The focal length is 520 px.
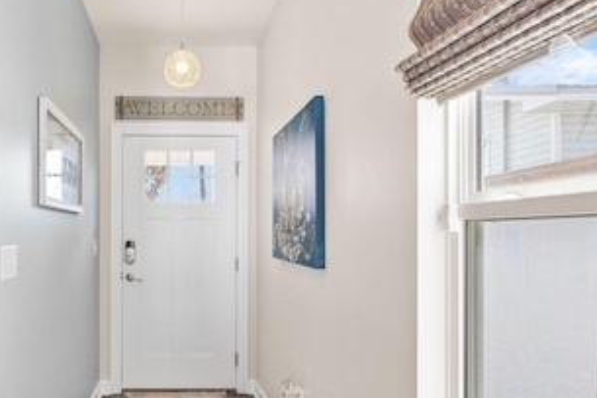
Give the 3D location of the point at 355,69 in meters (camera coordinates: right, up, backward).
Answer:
(0.17, 0.44, -1.93)

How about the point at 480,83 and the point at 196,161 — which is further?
the point at 196,161

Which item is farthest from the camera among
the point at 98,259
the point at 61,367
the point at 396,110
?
the point at 98,259

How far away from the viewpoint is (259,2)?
331cm

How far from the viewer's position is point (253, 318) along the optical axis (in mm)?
3893

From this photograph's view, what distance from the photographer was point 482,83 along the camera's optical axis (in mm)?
1246

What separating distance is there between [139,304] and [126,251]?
41 cm

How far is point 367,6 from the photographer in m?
1.83

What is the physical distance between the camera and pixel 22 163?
1.78 meters

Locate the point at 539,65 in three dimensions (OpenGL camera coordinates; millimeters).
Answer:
(454, 258, -1194)

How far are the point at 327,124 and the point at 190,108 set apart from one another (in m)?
1.92

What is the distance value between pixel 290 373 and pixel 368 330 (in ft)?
3.83

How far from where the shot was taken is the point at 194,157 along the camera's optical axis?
386 centimetres

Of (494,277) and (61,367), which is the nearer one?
(494,277)

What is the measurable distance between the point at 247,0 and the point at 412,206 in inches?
89.4

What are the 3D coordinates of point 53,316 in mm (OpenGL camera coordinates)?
(-1138, -547, -2202)

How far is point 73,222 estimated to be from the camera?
269 centimetres

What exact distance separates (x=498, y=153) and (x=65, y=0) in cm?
229

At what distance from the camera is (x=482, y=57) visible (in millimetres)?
1175

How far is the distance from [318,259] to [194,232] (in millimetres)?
1812

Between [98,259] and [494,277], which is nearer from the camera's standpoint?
[494,277]

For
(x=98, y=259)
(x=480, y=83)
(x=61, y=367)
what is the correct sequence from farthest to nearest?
(x=98, y=259)
(x=61, y=367)
(x=480, y=83)

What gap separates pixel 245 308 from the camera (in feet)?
12.7
